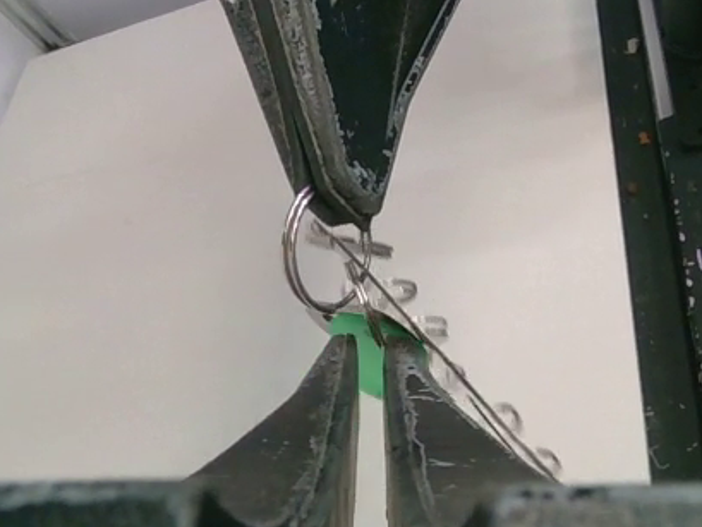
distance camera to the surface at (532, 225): 52.2 cm.
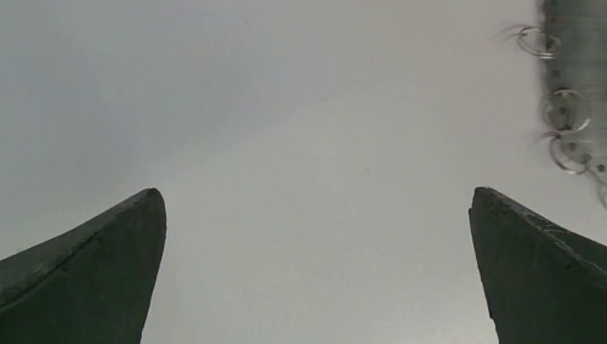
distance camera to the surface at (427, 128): 26.5 cm.
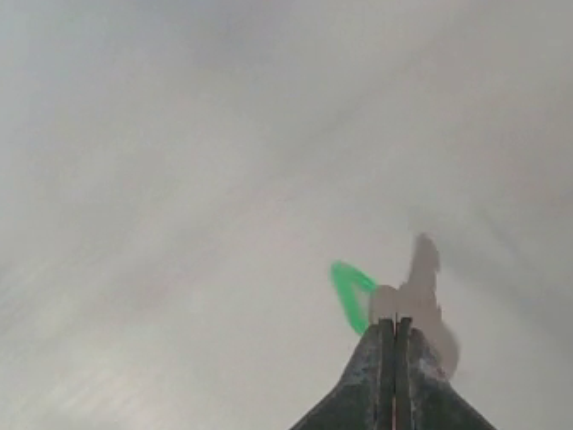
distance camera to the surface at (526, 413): 21.9 cm.
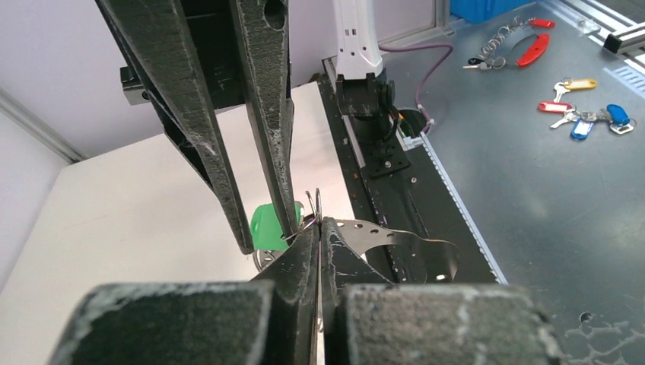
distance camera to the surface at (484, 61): 66.3 cm.
